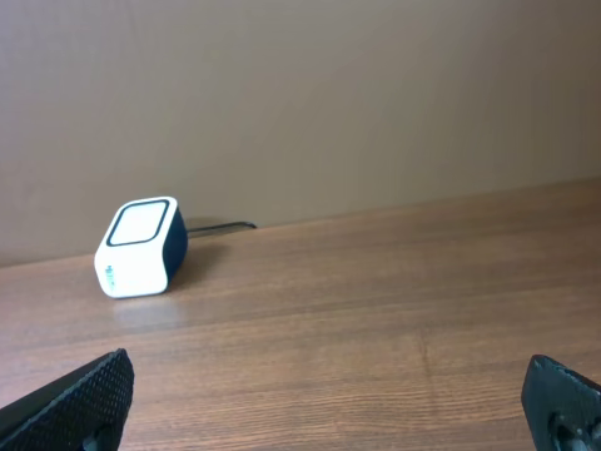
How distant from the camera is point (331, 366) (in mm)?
350

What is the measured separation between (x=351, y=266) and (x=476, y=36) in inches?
13.52

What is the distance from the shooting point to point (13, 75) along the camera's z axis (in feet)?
1.873

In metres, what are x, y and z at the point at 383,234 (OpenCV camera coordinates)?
(0.114, 0.013, 0.546)

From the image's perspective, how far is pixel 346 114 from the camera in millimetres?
569

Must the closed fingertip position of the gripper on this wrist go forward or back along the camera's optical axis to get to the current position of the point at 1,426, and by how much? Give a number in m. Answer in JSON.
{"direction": "back", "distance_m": 0.031}

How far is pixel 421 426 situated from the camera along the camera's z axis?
280 mm

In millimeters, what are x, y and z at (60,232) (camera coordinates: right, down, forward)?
(-382, 11, 673)

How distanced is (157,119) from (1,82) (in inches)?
8.21

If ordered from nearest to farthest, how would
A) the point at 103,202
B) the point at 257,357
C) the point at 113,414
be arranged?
the point at 113,414, the point at 257,357, the point at 103,202

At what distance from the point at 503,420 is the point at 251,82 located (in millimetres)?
485

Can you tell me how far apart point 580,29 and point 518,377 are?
0.472 m

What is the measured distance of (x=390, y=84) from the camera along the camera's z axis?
0.548 metres

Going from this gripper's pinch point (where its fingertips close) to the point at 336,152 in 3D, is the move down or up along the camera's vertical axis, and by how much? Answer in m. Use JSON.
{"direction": "up", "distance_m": 0.142}

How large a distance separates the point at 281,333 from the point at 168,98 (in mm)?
369

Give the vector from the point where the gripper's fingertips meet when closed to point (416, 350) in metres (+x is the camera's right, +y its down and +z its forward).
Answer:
(0.095, 0.074, 0.253)

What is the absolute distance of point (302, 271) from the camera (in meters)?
0.503

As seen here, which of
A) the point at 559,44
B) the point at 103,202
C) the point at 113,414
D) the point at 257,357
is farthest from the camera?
the point at 103,202

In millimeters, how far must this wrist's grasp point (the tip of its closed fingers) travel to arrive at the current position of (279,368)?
283

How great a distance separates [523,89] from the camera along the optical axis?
0.540 m

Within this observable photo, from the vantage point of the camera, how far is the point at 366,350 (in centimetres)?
36.0

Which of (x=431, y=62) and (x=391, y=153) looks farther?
(x=391, y=153)

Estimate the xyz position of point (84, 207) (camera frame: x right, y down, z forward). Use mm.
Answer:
(-334, -28, 653)

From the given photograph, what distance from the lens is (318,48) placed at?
53.4cm

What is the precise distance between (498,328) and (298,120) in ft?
1.236

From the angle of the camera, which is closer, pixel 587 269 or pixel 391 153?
pixel 587 269

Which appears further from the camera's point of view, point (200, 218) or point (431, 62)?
point (200, 218)
